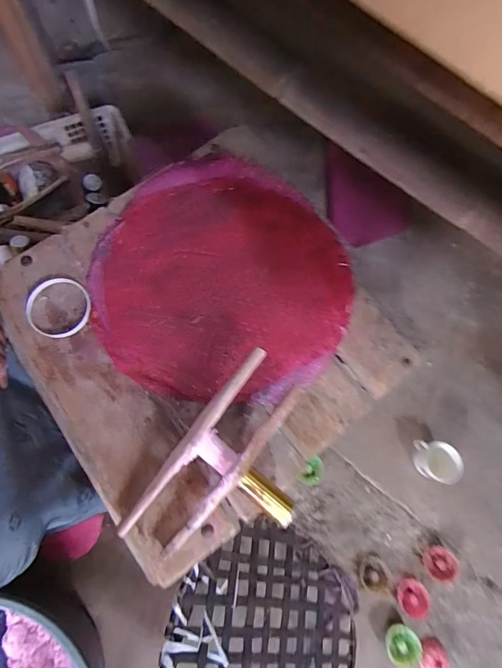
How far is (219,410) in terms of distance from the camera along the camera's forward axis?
500mm

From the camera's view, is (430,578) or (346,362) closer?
(346,362)

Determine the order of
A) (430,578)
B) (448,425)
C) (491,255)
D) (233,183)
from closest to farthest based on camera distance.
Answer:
(233,183)
(430,578)
(448,425)
(491,255)

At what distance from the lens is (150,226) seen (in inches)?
24.07

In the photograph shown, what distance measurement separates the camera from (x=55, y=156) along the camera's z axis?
0.81m

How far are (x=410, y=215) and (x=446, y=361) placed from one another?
1.309 feet

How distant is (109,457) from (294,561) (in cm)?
45.1

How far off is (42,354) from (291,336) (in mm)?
366

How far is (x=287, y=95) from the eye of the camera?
0.68m

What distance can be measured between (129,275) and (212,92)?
85.8 centimetres

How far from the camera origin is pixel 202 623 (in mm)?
637

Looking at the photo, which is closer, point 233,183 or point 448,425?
point 233,183

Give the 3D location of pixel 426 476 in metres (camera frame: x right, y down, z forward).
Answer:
(0.372, 0.302, 0.846)

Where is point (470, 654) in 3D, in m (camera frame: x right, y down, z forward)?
(0.446, 0.652, 0.822)

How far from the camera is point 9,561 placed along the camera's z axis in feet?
1.35

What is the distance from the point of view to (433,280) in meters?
1.01

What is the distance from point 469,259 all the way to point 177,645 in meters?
1.07

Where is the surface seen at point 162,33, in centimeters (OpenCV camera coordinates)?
(-25.7, -86.7, 108.8)

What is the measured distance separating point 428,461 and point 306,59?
83.7cm

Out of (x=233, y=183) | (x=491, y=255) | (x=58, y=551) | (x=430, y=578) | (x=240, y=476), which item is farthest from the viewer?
(x=491, y=255)

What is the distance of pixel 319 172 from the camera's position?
42.35 inches

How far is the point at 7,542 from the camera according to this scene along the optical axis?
40.5 centimetres

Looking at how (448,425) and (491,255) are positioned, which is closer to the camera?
(448,425)
